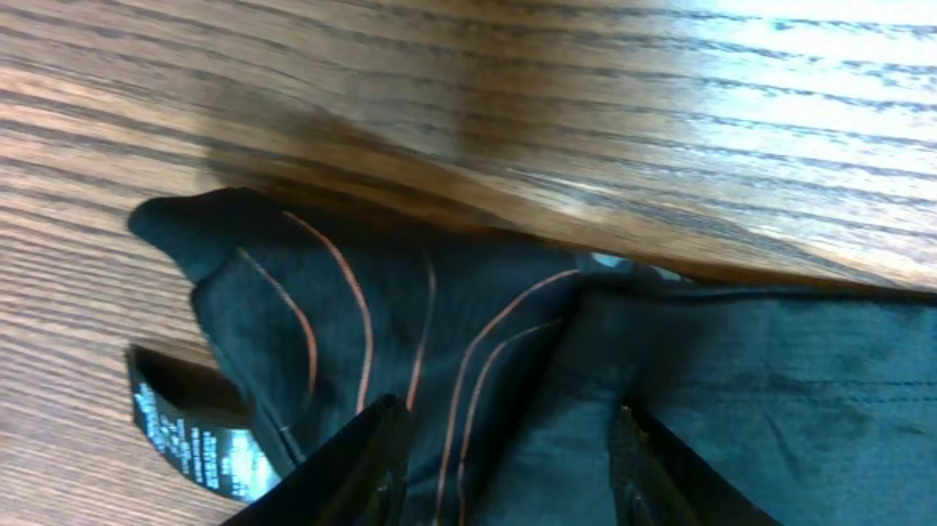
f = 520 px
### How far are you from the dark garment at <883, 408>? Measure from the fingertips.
0.077 m

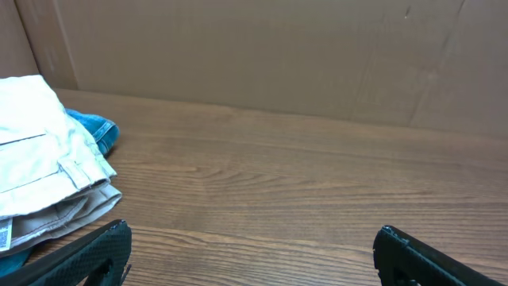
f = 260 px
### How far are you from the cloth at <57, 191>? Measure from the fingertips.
0.238 m

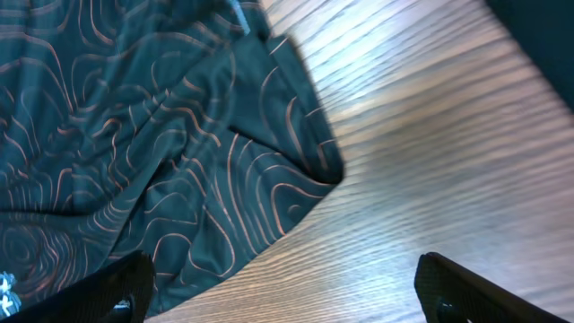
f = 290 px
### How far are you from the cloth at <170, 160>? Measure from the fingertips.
0.185 m

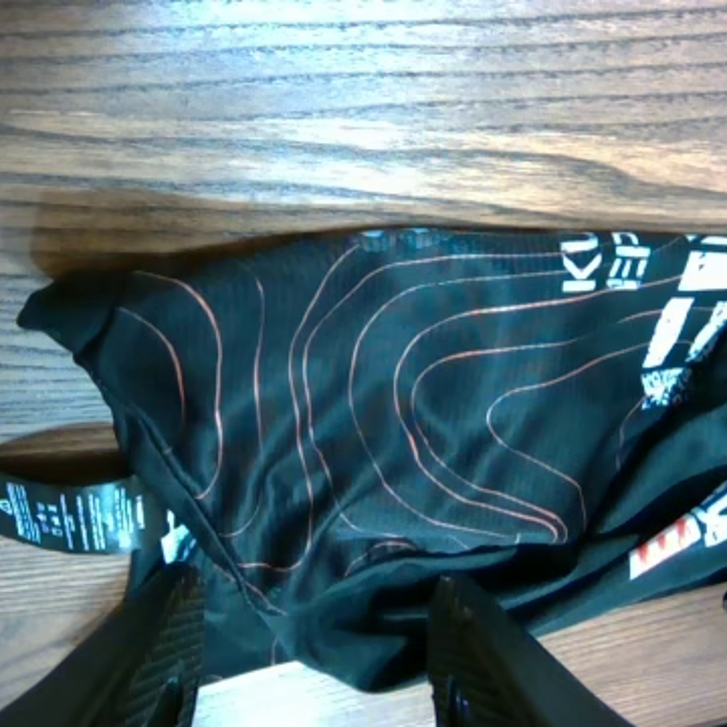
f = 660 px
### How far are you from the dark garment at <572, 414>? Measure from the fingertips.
0.135 m

